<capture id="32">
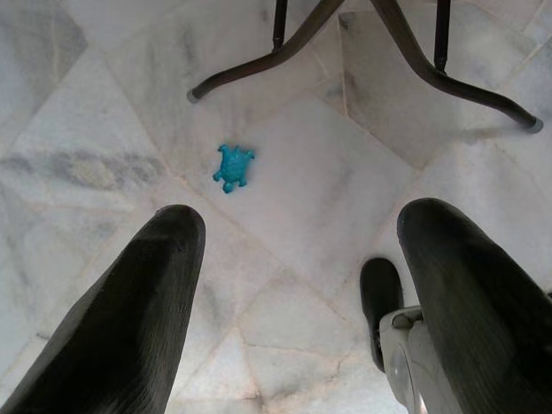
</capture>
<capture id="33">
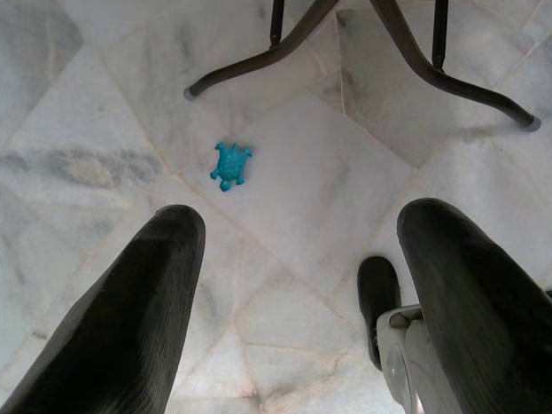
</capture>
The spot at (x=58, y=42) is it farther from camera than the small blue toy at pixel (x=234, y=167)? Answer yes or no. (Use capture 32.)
Yes.
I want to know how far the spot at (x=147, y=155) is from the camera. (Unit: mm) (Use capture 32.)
730 mm.
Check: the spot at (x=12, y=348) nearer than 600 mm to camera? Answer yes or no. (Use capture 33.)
No.
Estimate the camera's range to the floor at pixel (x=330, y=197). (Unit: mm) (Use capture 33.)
666 mm.
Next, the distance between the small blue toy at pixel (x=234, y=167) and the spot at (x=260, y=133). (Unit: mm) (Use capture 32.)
83 mm.
